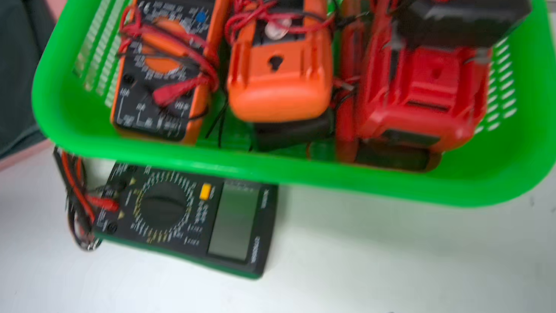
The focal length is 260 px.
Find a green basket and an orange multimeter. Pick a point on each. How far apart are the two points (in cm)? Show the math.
Green basket: pixel (485, 173), depth: about 16.3 cm
Orange multimeter: pixel (172, 23), depth: about 21.7 cm
Gap across the image: about 25.0 cm
Depth gap = 21.7 - 16.3 = 5.4 cm
Total distance = sqrt(gap across the image^2 + depth gap^2) = sqrt(25.0^2 + 5.4^2) = 25.6 cm
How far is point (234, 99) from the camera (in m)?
0.201
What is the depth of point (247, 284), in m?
0.237
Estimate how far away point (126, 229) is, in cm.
23.5
